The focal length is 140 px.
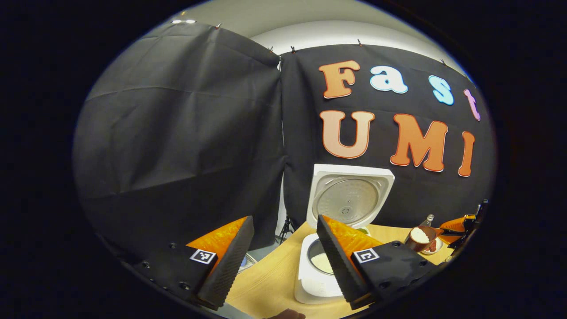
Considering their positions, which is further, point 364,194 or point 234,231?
point 364,194

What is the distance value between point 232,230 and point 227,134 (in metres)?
0.597

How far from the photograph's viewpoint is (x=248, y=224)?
0.130 metres

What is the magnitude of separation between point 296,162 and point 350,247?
0.960 metres

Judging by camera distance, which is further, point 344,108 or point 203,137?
point 344,108

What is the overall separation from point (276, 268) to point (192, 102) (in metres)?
0.791

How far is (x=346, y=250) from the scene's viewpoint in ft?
0.240

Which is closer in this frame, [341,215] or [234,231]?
[234,231]

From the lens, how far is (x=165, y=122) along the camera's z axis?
1.169ft

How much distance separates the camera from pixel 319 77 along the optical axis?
2.607ft

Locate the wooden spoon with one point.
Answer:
(420, 237)

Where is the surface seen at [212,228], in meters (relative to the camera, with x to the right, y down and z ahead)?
(-0.370, 0.397, 0.593)

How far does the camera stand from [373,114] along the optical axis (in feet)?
2.052

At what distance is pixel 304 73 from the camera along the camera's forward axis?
0.869 metres

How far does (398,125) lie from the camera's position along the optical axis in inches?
21.35

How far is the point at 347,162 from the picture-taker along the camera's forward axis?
2.532 feet

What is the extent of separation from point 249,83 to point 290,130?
469 mm

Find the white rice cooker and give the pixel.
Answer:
(310, 283)

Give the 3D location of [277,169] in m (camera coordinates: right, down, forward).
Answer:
(-0.047, 0.061, 1.024)
